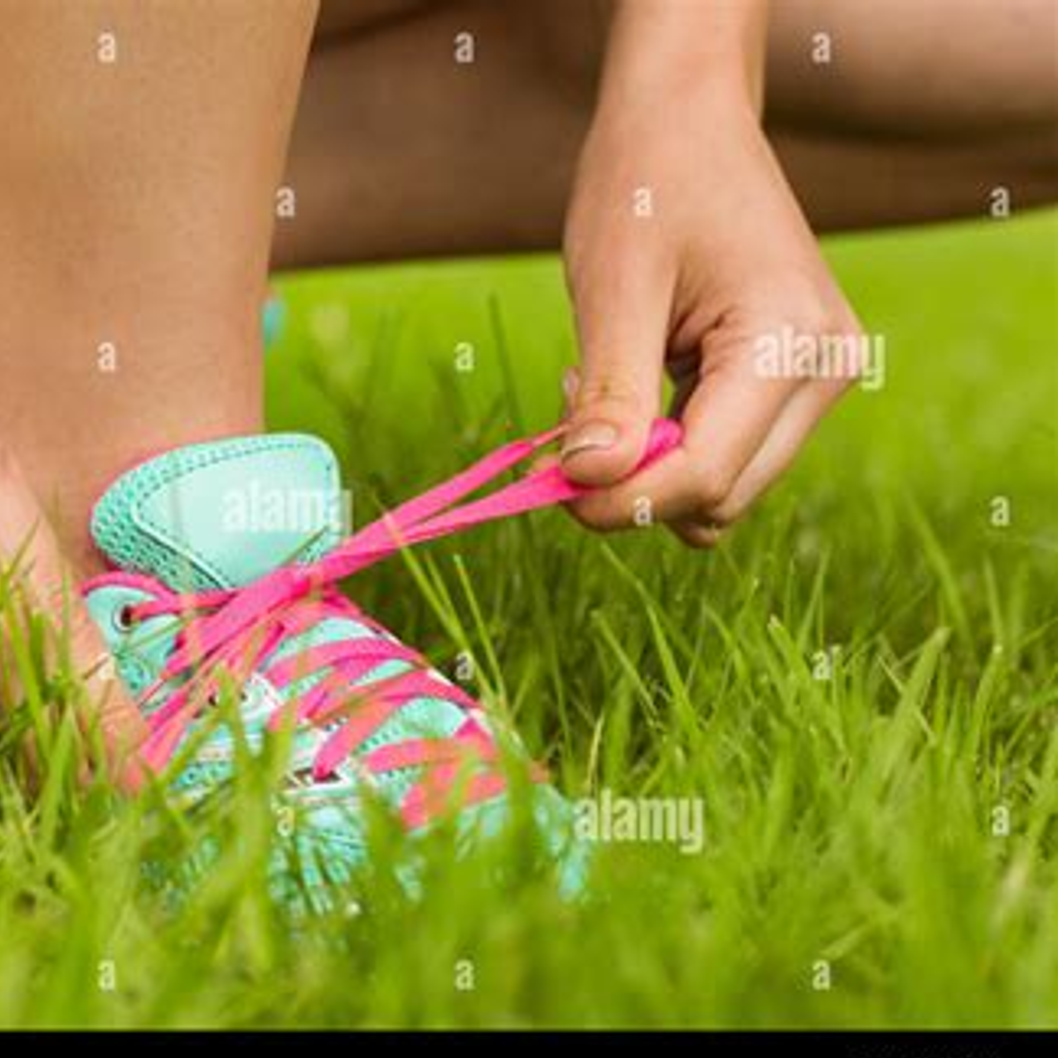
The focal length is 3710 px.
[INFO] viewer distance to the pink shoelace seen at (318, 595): 104.1 centimeters.
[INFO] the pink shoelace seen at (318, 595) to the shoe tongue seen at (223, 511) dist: 3.9 centimeters.
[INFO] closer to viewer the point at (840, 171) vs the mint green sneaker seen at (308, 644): The mint green sneaker seen at (308, 644).
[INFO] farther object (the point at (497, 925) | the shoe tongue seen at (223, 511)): The shoe tongue seen at (223, 511).
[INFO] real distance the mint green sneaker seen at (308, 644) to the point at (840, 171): 44.5 centimeters.
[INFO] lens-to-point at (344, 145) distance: 139.6 centimeters.
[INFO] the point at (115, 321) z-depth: 101.5 centimeters.
